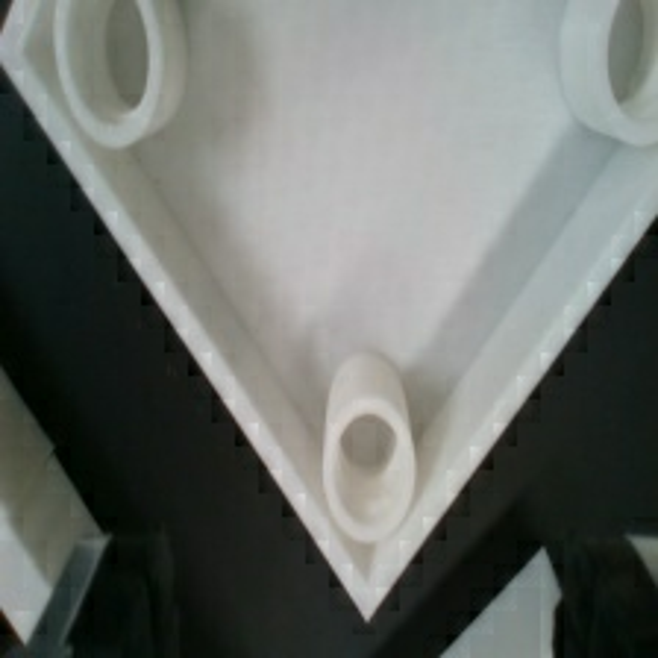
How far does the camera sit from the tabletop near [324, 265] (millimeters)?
The camera is 175 mm from the tabletop near [324, 265].

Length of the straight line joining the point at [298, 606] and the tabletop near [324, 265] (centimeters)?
They're about 8.8 cm apart.

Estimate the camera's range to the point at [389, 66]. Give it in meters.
It's about 0.162 m away.

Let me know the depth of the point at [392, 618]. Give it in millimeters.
It's roughly 204 mm from the lens.

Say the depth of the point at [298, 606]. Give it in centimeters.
Approximately 20.4 cm.

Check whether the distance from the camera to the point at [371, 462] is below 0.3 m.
Yes

